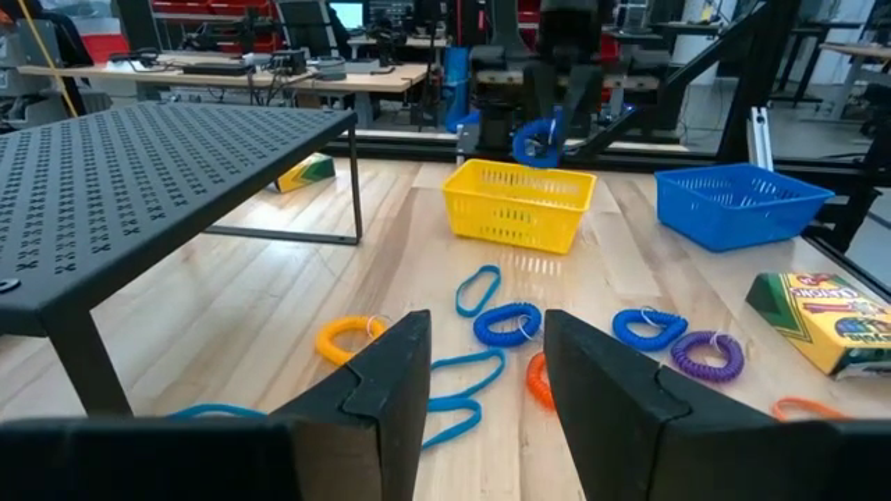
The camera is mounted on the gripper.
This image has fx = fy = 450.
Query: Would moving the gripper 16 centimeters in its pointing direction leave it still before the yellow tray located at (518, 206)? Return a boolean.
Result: True
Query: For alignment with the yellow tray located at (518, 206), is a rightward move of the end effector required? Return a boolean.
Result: True
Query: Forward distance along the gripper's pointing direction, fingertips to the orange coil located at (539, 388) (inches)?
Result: 6.0 inches.
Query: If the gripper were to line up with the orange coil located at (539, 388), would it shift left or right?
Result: Right.
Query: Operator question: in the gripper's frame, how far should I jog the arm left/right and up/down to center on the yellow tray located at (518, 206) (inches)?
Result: Right by 2.3 inches / down by 2.1 inches.
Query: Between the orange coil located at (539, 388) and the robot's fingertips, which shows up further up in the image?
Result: The robot's fingertips.
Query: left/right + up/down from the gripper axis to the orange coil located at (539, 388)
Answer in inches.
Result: Right by 1.9 inches / down by 5.1 inches.
